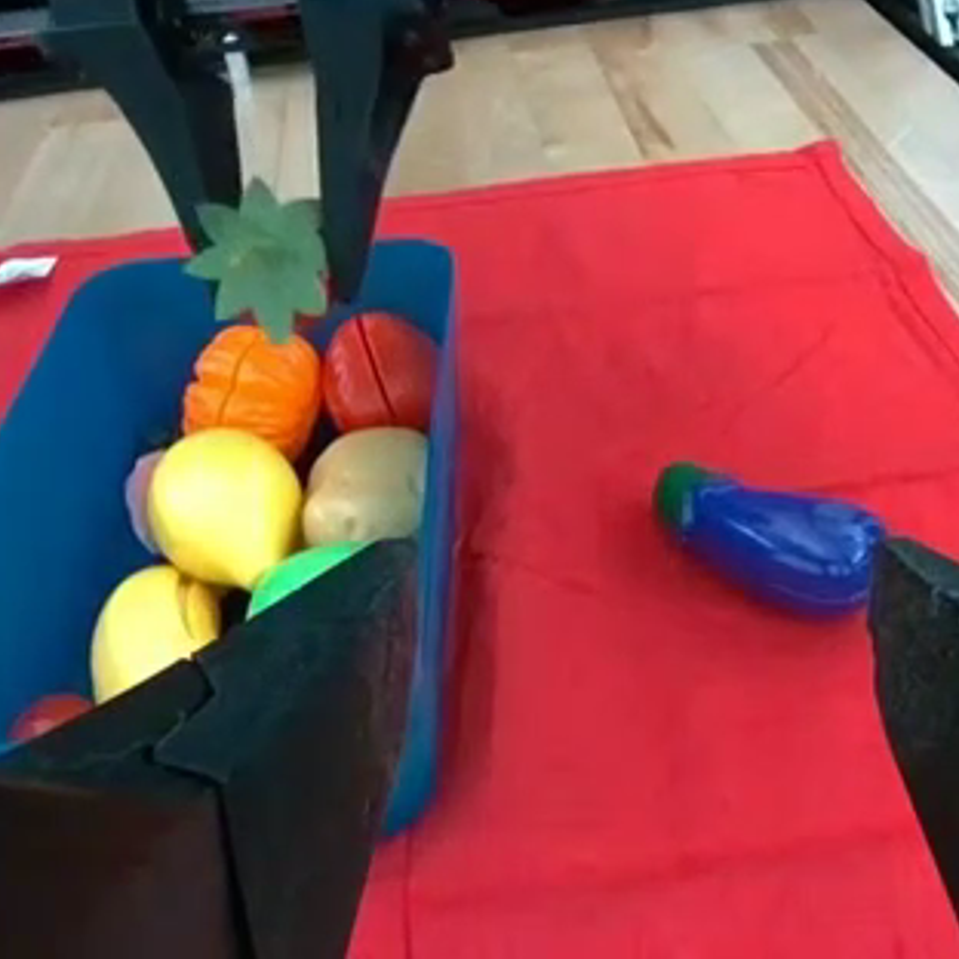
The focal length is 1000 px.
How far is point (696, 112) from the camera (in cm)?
54.2
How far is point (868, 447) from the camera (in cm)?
33.7
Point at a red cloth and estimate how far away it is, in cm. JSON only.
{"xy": [708, 324], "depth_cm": 39.4}
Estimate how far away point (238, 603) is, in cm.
28.4
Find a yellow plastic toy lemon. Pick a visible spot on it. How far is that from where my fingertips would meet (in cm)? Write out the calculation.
Where the fingertips would meet: at (649, 591), depth ≈ 11.0 cm
Yellow plastic toy lemon: at (222, 481), depth ≈ 28.3 cm
Ahead = object depth - fingertip depth = 28.3 - 11.0 = 17.3 cm
Right of the fingertips ≈ -10.5 cm
Down from the fingertips ≈ -0.1 cm
Distance = √(ahead² + right² + down²) = √(17.3² + (-10.5)² + (-0.1)²) = 20.2 cm
